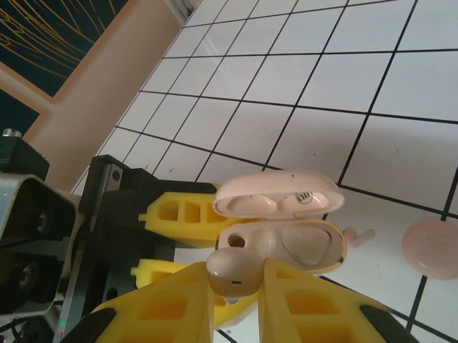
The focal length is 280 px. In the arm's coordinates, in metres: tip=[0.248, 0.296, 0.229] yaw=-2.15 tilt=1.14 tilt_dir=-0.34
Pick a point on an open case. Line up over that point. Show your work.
Open case: pixel (286, 244)
Going straight down, the gripper lands at: (235, 278)
Offset right in the image ≈ 0.012 m
Offset up in the image ≈ 0.017 m
Image right, in the arm's axes = (cos(yaw), sin(yaw)) = (cos(-2.15), sin(-2.15)) = (-0.547, -0.837)
Image up, in the arm's axes = (-sin(yaw), cos(yaw)) = (0.837, -0.547)
Move = offset right × image right + offset up × image up = 0.012 × (-0.547, -0.837) + 0.017 × (0.837, -0.547) = (0.008, -0.019) m
New position = tip + move = (0.248, 0.296) + (0.008, -0.019) = (0.256, 0.277) m
Length of the move = √(0.008² + (-0.019)²) = 0.021 m
Lined up to begin with (within 0.02 m)? 0.021 ≥ 0.02, so no
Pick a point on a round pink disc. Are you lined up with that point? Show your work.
Round pink disc: pixel (433, 246)
Going straight down, the gripper lands at: (235, 278)
Offset right in the image ≈ 0.085 m
Offset up in the image ≈ 0.058 m
Image right, in the arm's axes = (cos(yaw), sin(yaw)) = (cos(-2.15), sin(-2.15)) = (-0.547, -0.837)
Image up, in the arm's axes = (-sin(yaw), cos(yaw)) = (0.837, -0.547)
Move = offset right × image right + offset up × image up = 0.085 × (-0.547, -0.837) + 0.058 × (0.837, -0.547) = (0.002, -0.103) m
New position = tip + move = (0.248, 0.296) + (0.002, -0.103) = (0.250, 0.193) m
Length of the move = √(0.002² + (-0.103)²) = 0.103 m
Lined up (within 0.02 m)? 0.103 ≥ 0.02, so no
